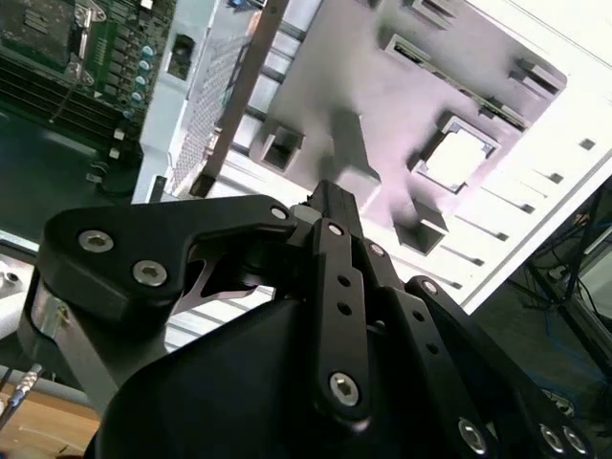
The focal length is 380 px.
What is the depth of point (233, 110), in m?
0.34
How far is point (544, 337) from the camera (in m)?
1.62
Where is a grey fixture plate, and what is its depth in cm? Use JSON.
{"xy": [342, 69], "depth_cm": 32.9}
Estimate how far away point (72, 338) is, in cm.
7.3
